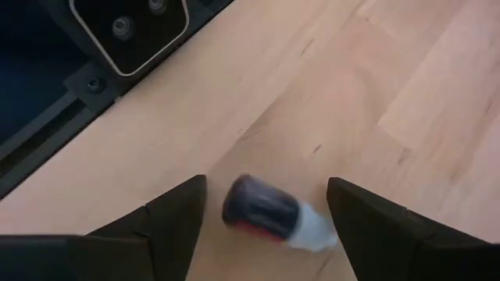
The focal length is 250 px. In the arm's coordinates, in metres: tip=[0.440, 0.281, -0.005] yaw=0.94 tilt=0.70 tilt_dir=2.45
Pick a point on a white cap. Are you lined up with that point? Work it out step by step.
White cap: at (312, 230)
Spot straight below the gripper: (272, 184)
Offset right in the image ≈ 0.015 m
Offset up in the image ≈ -0.019 m
Image right, in the arm's axes = (cos(yaw), sin(yaw)) = (cos(0.94), sin(0.94)) = (0.590, 0.808)
Image up, in the arm's axes = (-sin(yaw), cos(yaw)) = (-0.808, 0.590)
Move = offset right · image right + offset up · image up = 0.015 · (0.590, 0.808) + (-0.019) · (-0.808, 0.590) = (0.024, 0.001) m
Goal = tip + move = (0.440, 0.281) + (0.024, 0.001) = (0.464, 0.282) m
Length of the move = √(0.024² + 0.001²) = 0.024 m
Lined up (within 0.02 m)? 0.024 ≥ 0.02, so no
